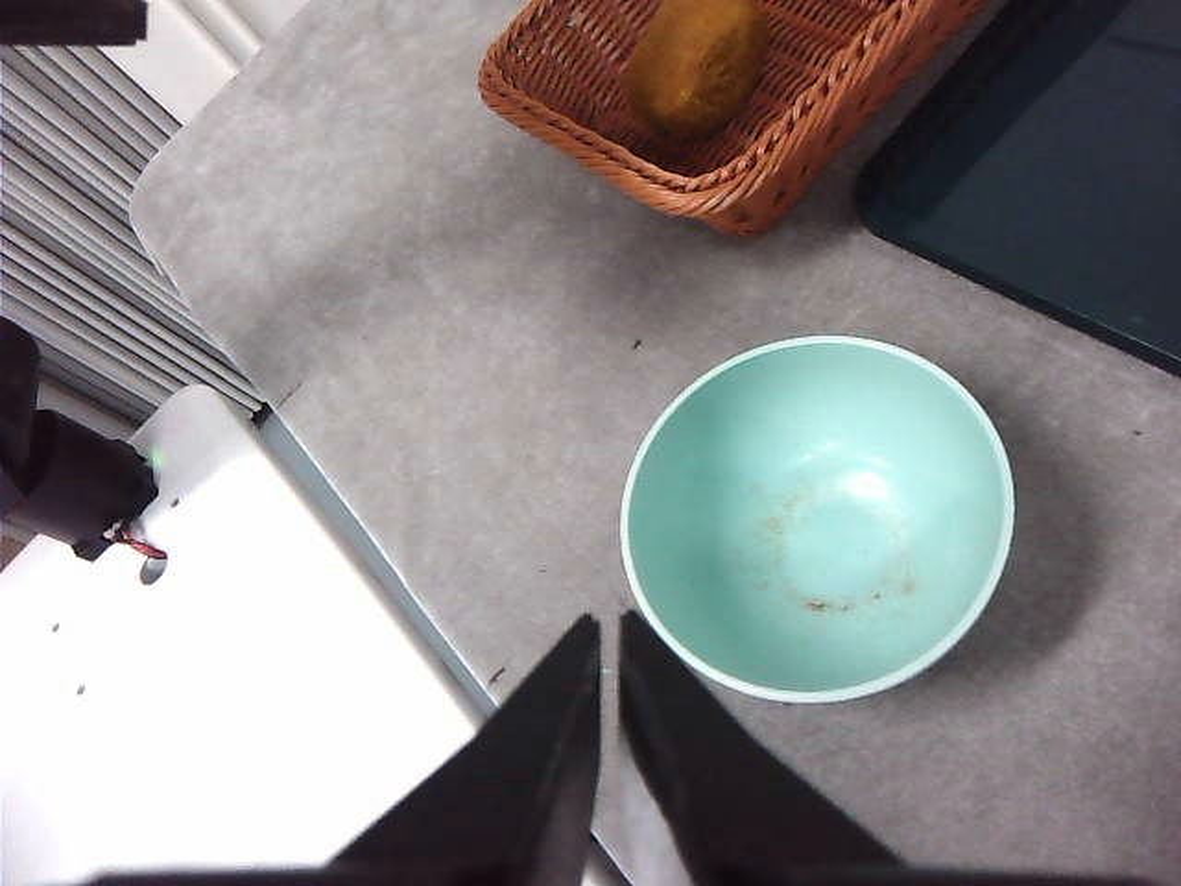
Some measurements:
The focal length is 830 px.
Question: Verify: width of the bowl > 20 centimetres? (Y/N)
Answer: N.

Question: What distance separates the wicker basket located at (775, 139) from the yellowish fruit located at (696, 61)? Give it in centimeters. Answer in a sentence.
Answer: I'd say 7.7 centimetres.

Question: I want the one farther from the camera, the yellowish fruit or the bowl. Answer in a sentence.
Answer: That would be the yellowish fruit.

